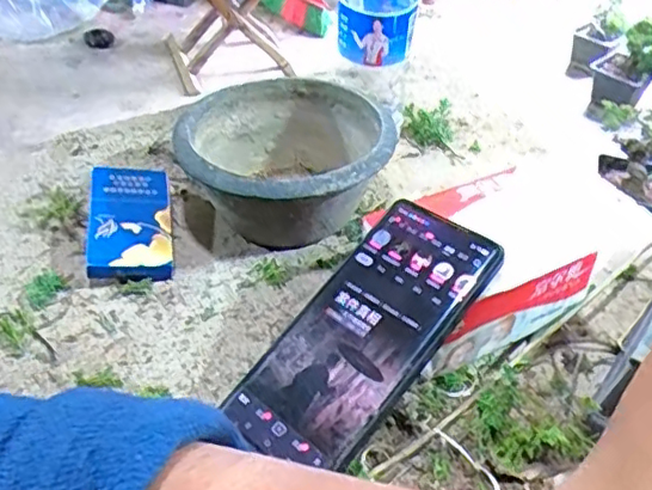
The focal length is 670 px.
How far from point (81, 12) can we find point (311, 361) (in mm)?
1450

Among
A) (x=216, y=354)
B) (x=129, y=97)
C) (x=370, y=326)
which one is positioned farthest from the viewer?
(x=129, y=97)

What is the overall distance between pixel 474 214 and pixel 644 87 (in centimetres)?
146.9

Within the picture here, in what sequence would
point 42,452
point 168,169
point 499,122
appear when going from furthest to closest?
point 499,122, point 168,169, point 42,452

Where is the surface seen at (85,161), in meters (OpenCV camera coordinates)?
(-0.199, -0.069, 0.556)

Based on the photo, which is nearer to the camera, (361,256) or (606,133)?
(361,256)

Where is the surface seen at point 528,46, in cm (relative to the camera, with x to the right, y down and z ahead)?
(60.3, -59.2, 200.3)

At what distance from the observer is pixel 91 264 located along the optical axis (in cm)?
44.5

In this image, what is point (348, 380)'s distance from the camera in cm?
34.8

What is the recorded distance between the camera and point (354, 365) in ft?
1.156

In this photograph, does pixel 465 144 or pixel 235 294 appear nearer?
pixel 235 294

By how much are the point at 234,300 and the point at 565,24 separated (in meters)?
1.936

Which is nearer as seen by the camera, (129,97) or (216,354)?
(216,354)

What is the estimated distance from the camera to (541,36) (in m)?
2.030

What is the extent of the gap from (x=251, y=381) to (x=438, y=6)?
6.227 ft

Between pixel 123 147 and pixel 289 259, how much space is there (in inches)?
8.10

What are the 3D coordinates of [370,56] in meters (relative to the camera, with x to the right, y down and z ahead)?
(0.034, -0.142, 0.506)

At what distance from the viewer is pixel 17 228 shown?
495 mm

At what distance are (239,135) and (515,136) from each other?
0.818 ft

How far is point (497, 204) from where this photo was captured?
1.357ft

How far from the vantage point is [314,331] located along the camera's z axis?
0.371 meters

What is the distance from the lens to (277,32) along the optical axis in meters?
1.842

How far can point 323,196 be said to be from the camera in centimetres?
43.0
